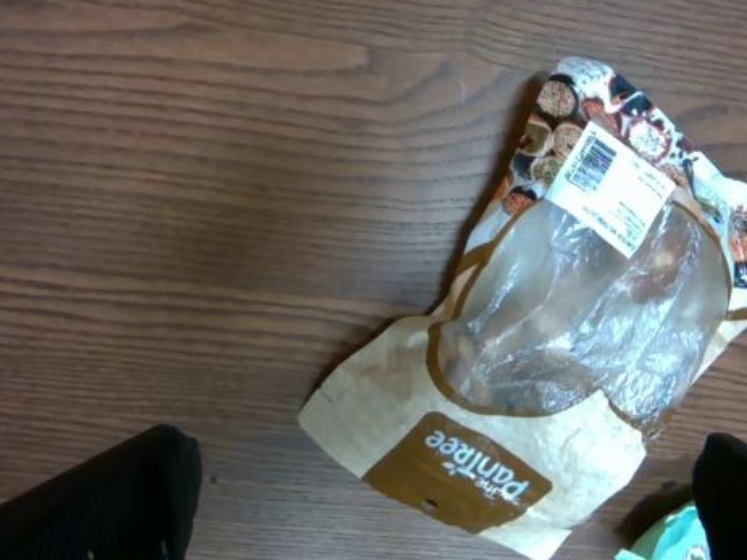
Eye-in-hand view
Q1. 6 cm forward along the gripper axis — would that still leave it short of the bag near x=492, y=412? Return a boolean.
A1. true

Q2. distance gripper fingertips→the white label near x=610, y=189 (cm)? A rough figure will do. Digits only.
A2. 16

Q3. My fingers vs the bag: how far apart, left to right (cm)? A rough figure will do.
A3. right: 2

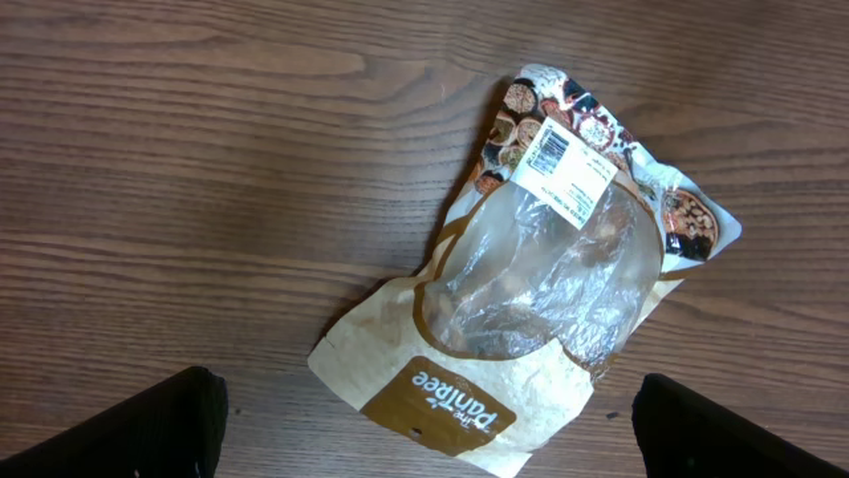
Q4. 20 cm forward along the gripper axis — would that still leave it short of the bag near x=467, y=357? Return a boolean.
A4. false

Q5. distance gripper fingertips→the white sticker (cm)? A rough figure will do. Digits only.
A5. 16

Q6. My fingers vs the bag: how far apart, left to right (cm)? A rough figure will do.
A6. right: 2

